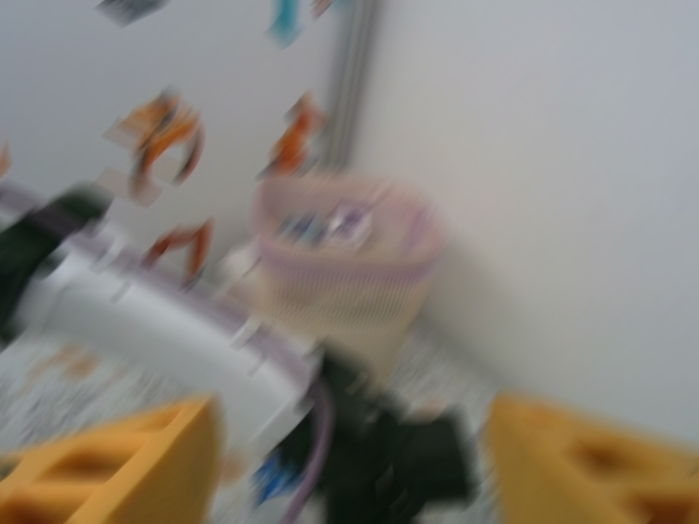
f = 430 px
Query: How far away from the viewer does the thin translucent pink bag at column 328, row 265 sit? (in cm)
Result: 48.2 cm
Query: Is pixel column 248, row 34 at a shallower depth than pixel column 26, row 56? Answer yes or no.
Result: no
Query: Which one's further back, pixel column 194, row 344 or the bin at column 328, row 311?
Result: the bin at column 328, row 311
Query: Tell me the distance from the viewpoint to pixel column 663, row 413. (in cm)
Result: 60.5 cm
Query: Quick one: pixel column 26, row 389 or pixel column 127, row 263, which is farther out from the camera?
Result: pixel column 26, row 389
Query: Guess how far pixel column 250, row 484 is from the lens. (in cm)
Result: 53.5 cm
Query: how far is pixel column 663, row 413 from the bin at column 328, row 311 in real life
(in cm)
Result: 50.3 cm
